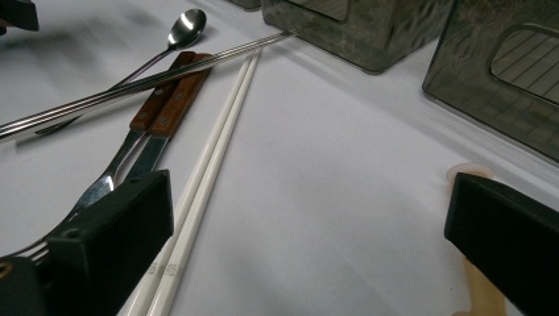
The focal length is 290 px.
**Not the pixel distance, the real one: how far is the spot at pixel (194,29) from the spot at pixel (557,140)? Give it in centimeters.**
Best guess: 28.6cm.

**Quick one: the spot at pixel (44,109) nearer the lens than the spot at pixel (194,29)?**
yes

**nearer the camera? the spot at pixel (557,140) or the spot at pixel (443,79)**
The nearer one is the spot at pixel (557,140).

**Pick the farther one: the spot at pixel (29,108) or the spot at pixel (189,285).**
The spot at pixel (29,108).

